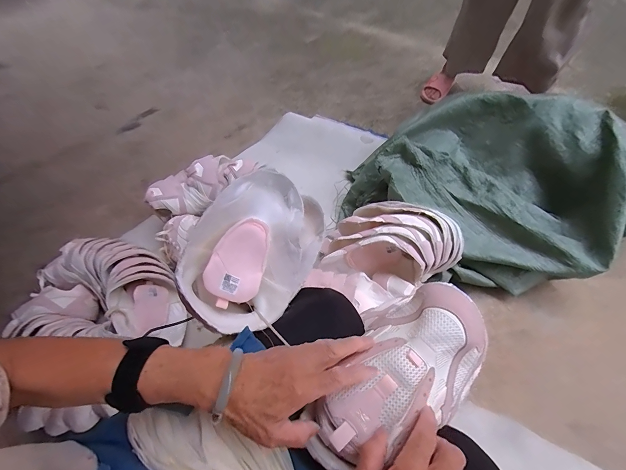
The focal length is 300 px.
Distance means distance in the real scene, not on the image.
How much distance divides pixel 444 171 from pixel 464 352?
643mm

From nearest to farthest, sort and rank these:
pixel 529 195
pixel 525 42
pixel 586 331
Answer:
pixel 586 331 → pixel 529 195 → pixel 525 42

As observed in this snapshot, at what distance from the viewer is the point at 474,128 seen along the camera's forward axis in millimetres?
870

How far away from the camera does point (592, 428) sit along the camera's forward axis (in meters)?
0.666

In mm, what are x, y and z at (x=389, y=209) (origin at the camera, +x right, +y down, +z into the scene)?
(170, -57, 679)

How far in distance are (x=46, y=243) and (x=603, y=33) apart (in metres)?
2.546

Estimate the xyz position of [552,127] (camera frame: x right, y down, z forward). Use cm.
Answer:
(62.3, -28.0, 79.2)

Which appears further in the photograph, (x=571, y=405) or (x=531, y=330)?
(x=531, y=330)

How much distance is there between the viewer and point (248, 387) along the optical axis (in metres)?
0.279

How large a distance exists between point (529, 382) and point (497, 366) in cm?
7.1

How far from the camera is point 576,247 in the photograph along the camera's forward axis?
72.1cm

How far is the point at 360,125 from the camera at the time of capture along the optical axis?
1.271 metres

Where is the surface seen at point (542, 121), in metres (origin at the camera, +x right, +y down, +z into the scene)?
(0.586, -0.291, 0.778)

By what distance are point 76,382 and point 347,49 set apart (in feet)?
6.110

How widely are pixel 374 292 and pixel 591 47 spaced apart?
176.8 cm

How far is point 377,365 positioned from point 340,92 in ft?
4.385

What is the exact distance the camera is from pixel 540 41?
1.062 metres

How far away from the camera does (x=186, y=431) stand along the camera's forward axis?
1.085 ft

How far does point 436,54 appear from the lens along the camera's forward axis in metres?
1.468

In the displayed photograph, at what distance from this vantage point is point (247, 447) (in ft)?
1.057

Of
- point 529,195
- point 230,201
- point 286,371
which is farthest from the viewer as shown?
point 529,195

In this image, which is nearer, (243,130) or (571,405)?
(571,405)
